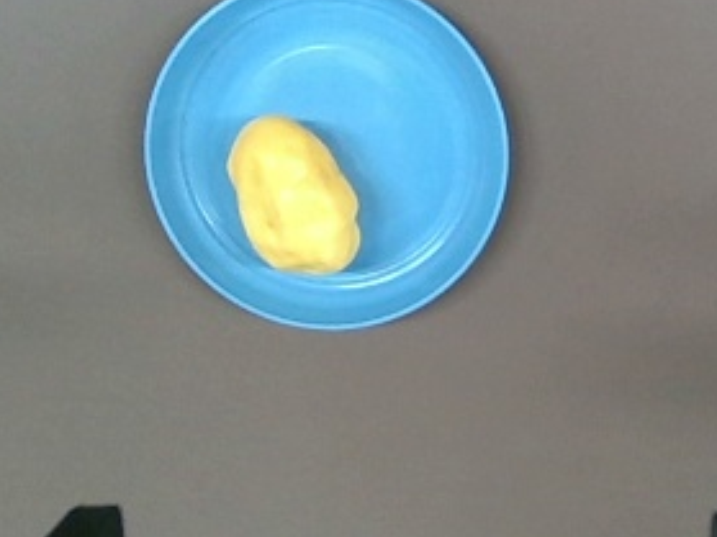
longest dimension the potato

~3.4 in

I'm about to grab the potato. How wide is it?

~2.3 in

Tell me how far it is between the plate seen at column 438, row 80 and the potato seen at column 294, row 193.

~4.0 in

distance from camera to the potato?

~20.3 in

